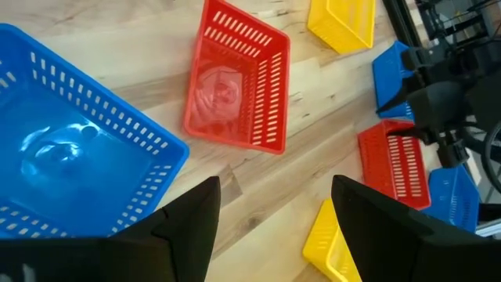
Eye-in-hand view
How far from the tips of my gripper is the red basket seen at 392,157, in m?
0.405
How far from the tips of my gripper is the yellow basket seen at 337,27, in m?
0.373
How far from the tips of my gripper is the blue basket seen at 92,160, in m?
0.196
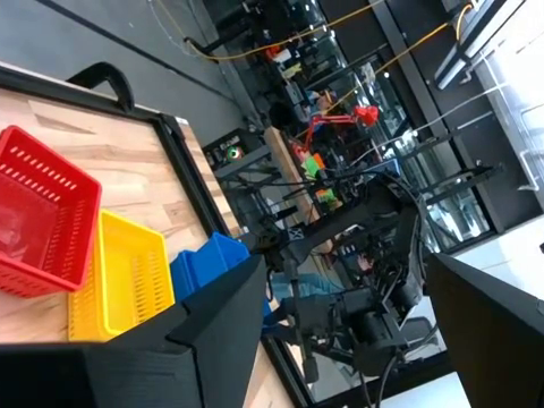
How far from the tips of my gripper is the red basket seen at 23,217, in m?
0.436
